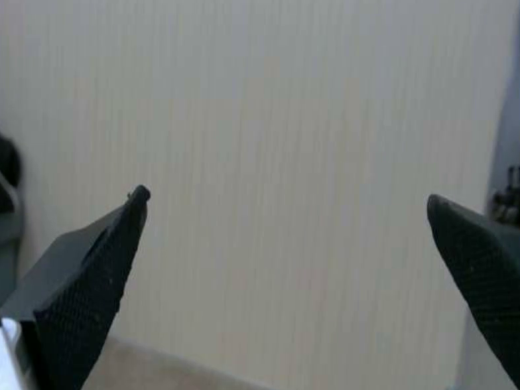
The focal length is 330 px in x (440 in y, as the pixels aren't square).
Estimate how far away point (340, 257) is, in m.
0.75
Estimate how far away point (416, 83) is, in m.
0.69
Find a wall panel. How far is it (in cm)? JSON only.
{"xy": [290, 138], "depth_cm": 74.9}
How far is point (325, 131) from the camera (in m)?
0.73
